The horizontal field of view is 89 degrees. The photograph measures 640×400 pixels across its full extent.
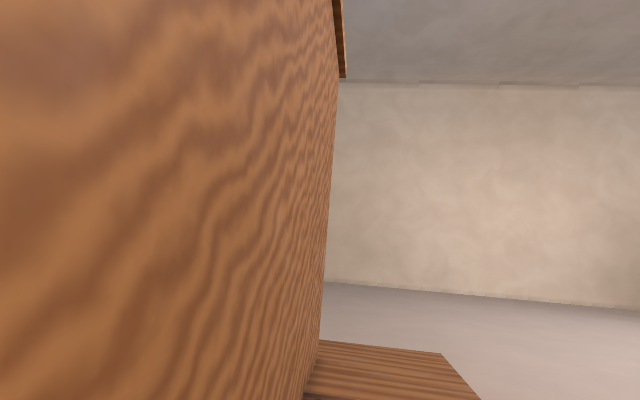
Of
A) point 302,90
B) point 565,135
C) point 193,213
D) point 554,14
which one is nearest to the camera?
point 193,213

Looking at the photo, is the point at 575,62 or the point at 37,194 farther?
the point at 575,62

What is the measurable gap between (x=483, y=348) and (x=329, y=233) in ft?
9.189

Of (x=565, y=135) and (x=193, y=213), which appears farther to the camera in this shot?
(x=565, y=135)

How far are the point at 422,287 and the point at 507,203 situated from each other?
140.7 cm

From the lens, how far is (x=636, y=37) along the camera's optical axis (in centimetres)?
310.3

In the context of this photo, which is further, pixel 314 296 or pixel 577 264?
pixel 577 264

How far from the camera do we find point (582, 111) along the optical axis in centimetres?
389.5

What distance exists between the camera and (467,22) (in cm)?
309.1

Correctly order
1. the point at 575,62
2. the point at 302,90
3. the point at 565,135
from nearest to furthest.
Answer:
the point at 302,90
the point at 575,62
the point at 565,135

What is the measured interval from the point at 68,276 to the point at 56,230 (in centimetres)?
1.7

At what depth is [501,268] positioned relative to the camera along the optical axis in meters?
3.686

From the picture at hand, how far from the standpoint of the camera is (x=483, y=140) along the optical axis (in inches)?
156.34

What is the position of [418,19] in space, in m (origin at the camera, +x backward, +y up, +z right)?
(-3.104, 1.730, 0.944)

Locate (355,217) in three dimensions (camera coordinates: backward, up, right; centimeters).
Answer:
(-398.5, -21.5, 43.7)

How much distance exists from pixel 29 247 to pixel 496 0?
3612 mm

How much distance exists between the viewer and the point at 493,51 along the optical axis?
3469mm

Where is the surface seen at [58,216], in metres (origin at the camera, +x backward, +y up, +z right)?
(-0.102, -0.005, -0.082)

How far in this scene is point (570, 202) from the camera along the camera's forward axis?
12.226 ft

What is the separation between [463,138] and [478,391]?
3.704 m

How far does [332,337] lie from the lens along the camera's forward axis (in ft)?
3.983

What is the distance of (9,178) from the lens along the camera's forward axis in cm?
8.7

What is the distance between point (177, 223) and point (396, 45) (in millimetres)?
3841
